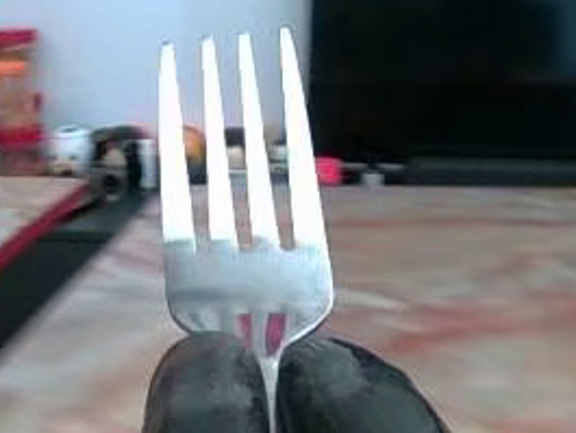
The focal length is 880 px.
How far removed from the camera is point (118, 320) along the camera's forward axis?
1.867 ft

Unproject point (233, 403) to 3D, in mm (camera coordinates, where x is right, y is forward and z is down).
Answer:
(-5, 78, 17)

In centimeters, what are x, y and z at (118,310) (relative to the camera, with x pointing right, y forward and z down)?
(-11.5, 58.7, 6.4)

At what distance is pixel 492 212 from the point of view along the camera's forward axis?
2.912 ft

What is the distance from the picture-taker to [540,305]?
1.965ft

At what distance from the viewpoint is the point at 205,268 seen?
12.4 cm

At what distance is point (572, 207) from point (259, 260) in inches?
32.48

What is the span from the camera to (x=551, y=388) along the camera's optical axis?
0.478m

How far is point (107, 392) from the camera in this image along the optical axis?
1.522ft

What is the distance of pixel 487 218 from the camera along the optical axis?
864mm

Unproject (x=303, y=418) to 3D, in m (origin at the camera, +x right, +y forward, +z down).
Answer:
(0.001, 0.081, 0.019)

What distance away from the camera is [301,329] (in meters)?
0.115

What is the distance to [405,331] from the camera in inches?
21.79
